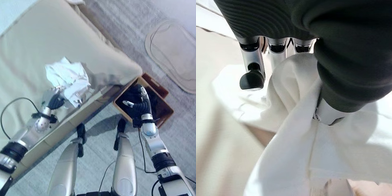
Question: What's the depth to point (282, 139) (centimetres)?
Answer: approx. 9.3 cm

Question: What's the distance to point (287, 14) from the camera position (centimetres)?
Answer: approx. 6.4 cm

Question: What distance is point (257, 44) from the camera at (centimetres)?
Answer: approx. 11.3 cm

Question: distance from camera to point (277, 159) (centimetres)?
Answer: approx. 9.4 cm

Question: I'd like the distance from the camera to point (204, 25). Answer in centimetres.
Answer: approx. 40.6 cm

Question: Need depth of point (215, 157) from the camera. Answer in centimetres.
Answer: approx. 15.6 cm

Question: Calculate the distance from point (257, 44) to point (204, 25). Answer in centimetres.
Answer: approx. 42.8 cm

Question: I'd like the distance from the camera to point (211, 36). Answer in centimetres.
Answer: approx. 37.9 cm

